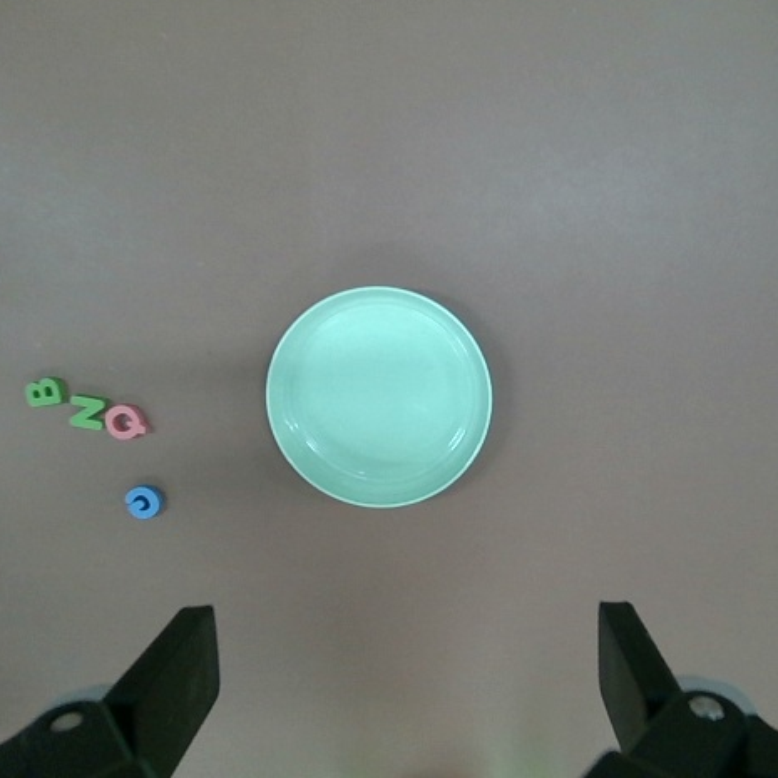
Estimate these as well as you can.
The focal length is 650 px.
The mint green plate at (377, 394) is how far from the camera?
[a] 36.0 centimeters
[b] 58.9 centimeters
b
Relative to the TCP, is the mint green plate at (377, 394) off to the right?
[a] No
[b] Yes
a
